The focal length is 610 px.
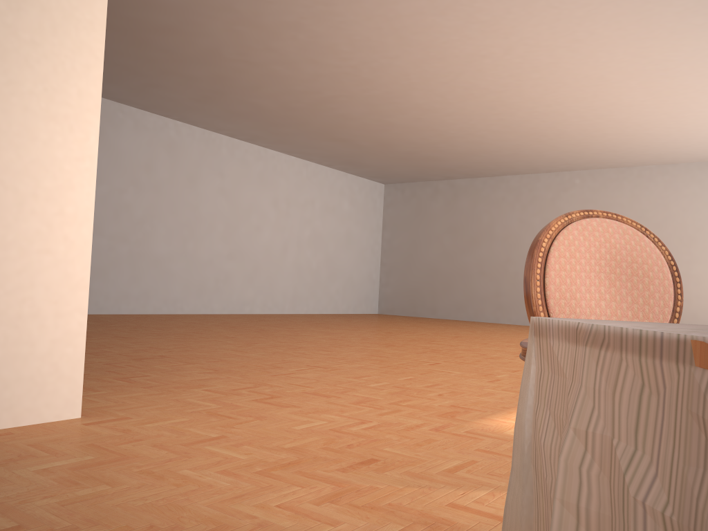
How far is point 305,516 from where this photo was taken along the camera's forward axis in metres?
1.89

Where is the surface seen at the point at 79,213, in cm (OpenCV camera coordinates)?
(-135, -29, 300)

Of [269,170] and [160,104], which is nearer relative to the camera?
[160,104]

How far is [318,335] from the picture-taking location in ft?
29.6

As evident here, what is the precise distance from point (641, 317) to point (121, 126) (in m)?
11.8

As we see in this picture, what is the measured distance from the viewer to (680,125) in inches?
439

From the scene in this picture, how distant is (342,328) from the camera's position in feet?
36.4

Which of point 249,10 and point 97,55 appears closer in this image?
point 97,55

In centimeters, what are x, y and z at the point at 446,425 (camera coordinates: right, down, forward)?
(50, 82, 330)

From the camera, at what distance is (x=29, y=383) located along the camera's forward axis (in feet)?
9.28

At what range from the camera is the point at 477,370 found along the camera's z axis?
5834 mm

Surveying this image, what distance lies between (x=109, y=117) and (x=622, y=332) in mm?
12190

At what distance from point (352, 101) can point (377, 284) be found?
872cm

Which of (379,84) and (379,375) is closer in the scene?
(379,375)

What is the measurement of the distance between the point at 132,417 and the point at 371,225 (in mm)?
15588

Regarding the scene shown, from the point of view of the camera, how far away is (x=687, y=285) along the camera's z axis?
45.6ft

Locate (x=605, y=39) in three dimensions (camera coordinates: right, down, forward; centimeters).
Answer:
(315, -293, 769)

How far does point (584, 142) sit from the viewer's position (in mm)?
12730

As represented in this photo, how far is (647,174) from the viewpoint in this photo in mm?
14520

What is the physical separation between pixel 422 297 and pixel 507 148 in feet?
18.9

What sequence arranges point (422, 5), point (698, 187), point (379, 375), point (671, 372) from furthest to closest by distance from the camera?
point (698, 187) > point (422, 5) > point (379, 375) > point (671, 372)

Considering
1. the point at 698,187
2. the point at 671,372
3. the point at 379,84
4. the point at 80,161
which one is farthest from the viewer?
the point at 698,187

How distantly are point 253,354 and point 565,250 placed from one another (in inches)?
200
